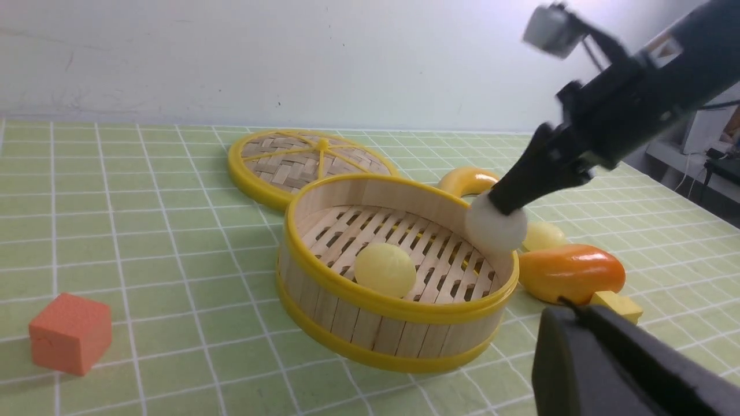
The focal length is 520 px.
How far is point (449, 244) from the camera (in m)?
0.554
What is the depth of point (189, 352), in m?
0.385
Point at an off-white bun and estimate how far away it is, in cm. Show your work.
Position in the image: (497, 230)
Opposite edges: (467, 211), (521, 242)
Size in pixels = √((521 − 467)² + (242 − 211)²) = 62 px
Actual size ≈ 5.6 cm
Depth = focal length × actual size ÷ size in pixels = 520 × 5.6 ÷ 62 = 47.0 cm
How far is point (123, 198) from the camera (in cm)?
53.3
